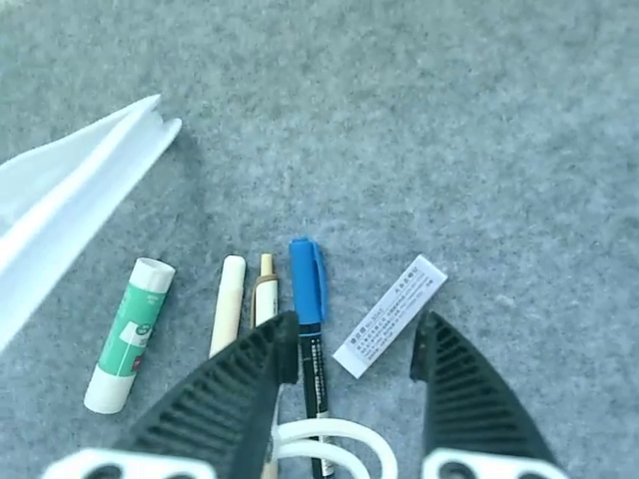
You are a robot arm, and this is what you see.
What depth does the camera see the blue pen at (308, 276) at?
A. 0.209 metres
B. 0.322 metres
A
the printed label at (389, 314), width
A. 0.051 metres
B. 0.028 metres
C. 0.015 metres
C
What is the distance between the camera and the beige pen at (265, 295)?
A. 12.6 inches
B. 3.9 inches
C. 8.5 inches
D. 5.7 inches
C
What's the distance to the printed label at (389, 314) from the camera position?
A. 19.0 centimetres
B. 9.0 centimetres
A
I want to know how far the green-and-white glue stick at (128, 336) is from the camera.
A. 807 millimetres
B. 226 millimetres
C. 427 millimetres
B
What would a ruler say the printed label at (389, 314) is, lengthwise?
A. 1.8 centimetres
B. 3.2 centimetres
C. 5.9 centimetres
C
